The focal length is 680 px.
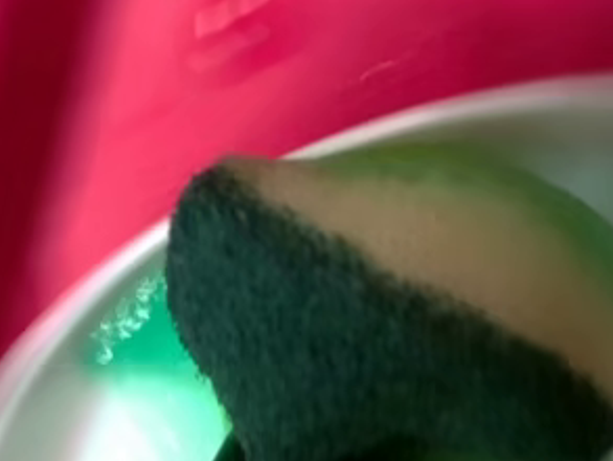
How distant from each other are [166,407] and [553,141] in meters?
0.068

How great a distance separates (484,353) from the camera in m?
0.075

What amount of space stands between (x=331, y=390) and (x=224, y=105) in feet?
0.145

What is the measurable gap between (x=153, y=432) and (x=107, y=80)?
0.178ft

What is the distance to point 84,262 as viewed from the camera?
0.342ft

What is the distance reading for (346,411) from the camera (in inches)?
2.82

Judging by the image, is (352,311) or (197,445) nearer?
(352,311)

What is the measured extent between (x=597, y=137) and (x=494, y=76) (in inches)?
0.61

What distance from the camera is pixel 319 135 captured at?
0.313ft

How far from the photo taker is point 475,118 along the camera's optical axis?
0.295 ft

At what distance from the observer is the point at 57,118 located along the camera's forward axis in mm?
98

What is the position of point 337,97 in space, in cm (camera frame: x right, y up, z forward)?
(0.4, 1.8, 9.3)

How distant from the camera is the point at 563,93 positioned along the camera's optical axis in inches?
3.49

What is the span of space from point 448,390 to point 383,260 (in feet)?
0.054

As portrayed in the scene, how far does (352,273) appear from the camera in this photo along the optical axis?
0.228ft

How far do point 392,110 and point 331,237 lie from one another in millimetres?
30

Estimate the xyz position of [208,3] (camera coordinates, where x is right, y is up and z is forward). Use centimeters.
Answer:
(-1.3, 3.1, 9.1)

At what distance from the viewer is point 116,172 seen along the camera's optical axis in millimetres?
100

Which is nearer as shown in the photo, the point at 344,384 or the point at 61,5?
the point at 344,384

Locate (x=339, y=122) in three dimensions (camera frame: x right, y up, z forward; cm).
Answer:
(0.5, 1.5, 9.4)

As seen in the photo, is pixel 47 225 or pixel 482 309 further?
pixel 47 225
